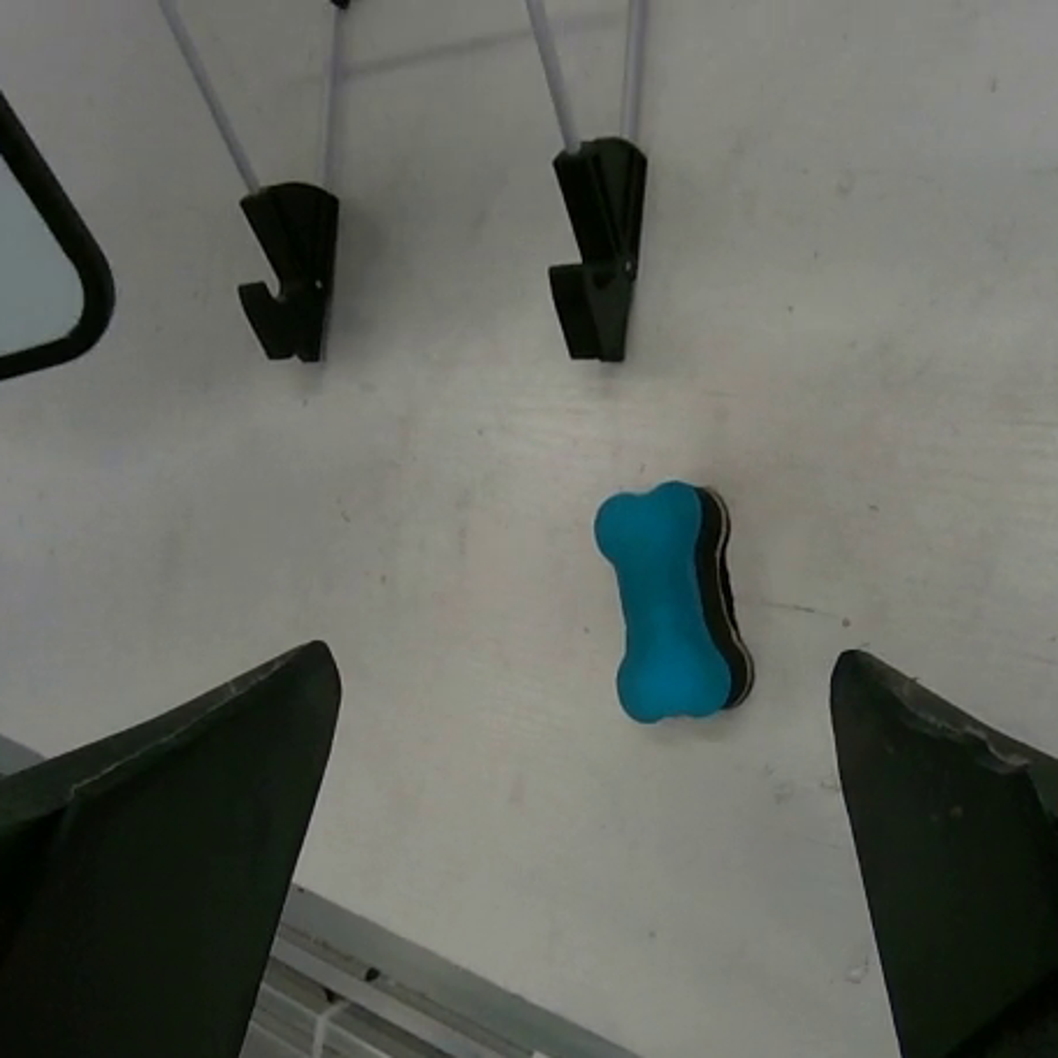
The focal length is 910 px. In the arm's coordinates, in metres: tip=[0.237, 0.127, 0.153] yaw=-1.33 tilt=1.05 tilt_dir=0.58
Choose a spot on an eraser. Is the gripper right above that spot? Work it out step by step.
Eraser: at (671, 604)
Spot straight below the gripper: (838, 657)
Gap right in the picture ≈ -0.044 m
Gap up in the picture ≈ 0.016 m
Picture right, in the arm's axes = (cos(yaw), sin(yaw)) = (cos(-1.33), sin(-1.33)) = (0.238, -0.971)
Picture up, in the arm's axes = (-sin(yaw), cos(yaw)) = (0.971, 0.238)
Move = gap right × picture right + gap up × picture up = -0.044 × (0.238, -0.971) + 0.016 × (0.971, 0.238) = (0.005, 0.047) m
Goal = tip + move = (0.237, 0.127) + (0.005, 0.047) = (0.242, 0.174) m
Distance to move = √(0.005² + 0.047²) = 0.047 m
Lined up (within 0.02 m)? 0.047 ≥ 0.02, so no
